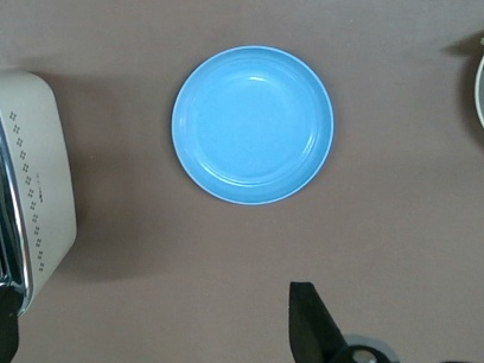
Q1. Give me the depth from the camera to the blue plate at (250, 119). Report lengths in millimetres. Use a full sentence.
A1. The camera sees the blue plate at (250, 119) at a depth of 579 mm.

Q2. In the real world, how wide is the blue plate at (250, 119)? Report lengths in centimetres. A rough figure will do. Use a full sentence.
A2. The blue plate at (250, 119) is approximately 20 cm in width.

